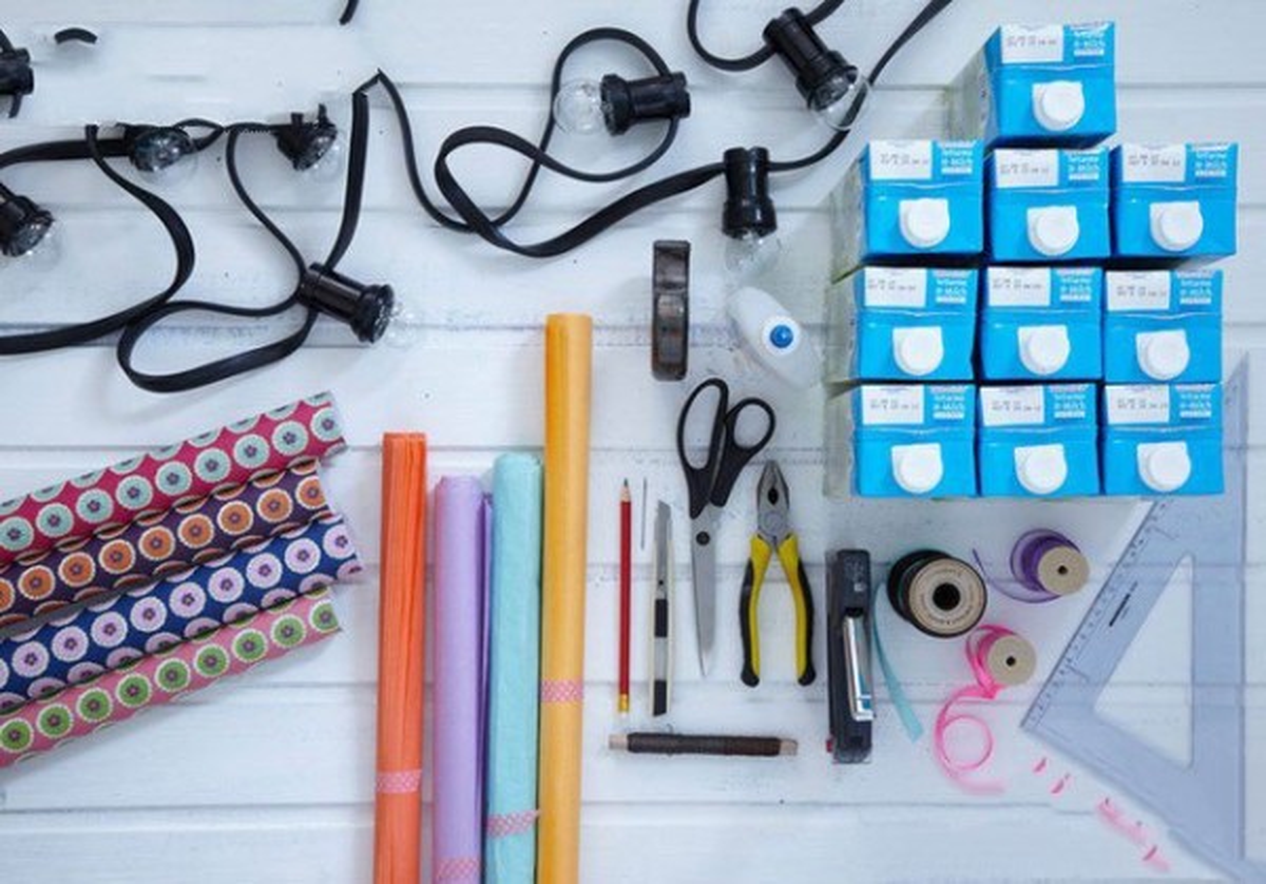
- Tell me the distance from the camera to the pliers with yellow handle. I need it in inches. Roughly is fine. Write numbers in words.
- forty-seven inches
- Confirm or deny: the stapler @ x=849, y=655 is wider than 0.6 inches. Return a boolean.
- true
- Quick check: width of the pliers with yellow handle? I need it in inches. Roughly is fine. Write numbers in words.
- two inches
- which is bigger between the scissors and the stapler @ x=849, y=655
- the scissors
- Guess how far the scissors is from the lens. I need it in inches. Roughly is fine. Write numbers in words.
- forty-seven inches
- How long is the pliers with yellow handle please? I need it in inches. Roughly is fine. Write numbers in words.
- six inches
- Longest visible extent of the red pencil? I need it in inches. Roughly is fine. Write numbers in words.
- seven inches
